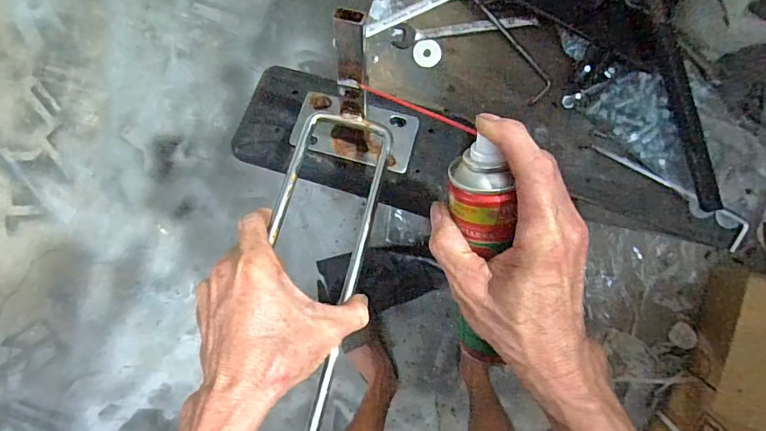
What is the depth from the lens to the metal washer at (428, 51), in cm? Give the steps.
Opposite edges: (412, 53), (442, 53)
Actual size across the view ≈ 3.2 cm
Apparent size = 442 - 412 = 30 px
Focal length ≈ 450 px
Depth = focal length * actual size / apparent size = 450 * 3.2 / 30 = 48.0 cm
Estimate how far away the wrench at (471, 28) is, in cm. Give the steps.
Opposite edges: (391, 34), (538, 25)
Actual size across the view ≈ 15.7 cm
Apparent size = sqrt((538 - 391)^2 + (34 - 25)^2) = 147 px
Depth = focal length * actual size / apparent size = 450 * 15.7 / 147 = 48.1 cm
